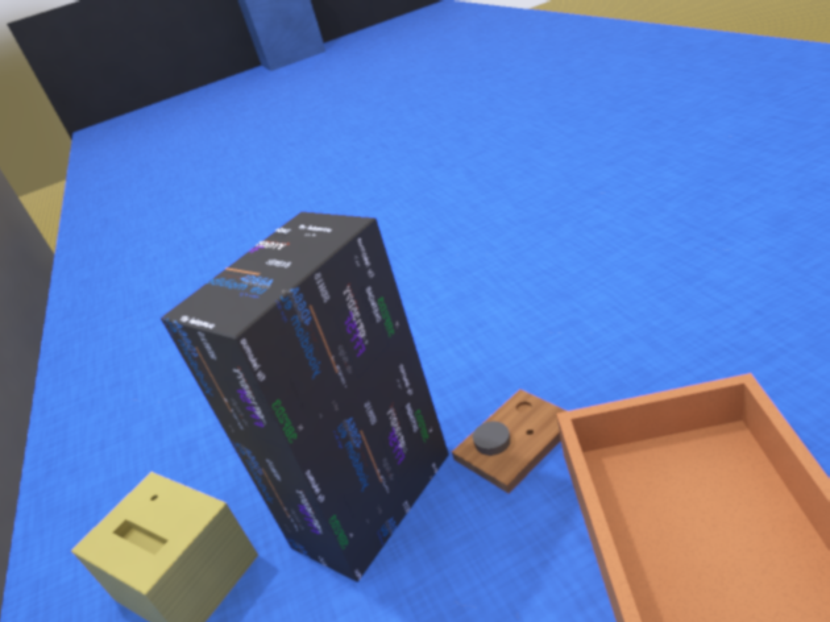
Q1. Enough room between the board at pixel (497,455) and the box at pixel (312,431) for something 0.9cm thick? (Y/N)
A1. N

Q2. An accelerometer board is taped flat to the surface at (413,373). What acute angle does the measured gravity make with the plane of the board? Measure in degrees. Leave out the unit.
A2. 0

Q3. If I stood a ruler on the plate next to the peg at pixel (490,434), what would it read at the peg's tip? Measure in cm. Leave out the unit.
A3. 0.6

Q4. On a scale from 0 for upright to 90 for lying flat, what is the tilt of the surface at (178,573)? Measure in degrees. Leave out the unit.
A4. 0

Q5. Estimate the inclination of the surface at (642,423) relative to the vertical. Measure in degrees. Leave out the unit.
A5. 0

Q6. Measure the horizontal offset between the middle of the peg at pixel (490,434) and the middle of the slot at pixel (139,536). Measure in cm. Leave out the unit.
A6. 20.5

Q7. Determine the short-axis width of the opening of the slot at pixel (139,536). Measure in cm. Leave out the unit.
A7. 1.0

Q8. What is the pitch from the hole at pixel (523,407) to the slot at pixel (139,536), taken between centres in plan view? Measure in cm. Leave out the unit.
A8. 23.5

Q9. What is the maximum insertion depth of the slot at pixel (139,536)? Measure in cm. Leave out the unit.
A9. 0.8

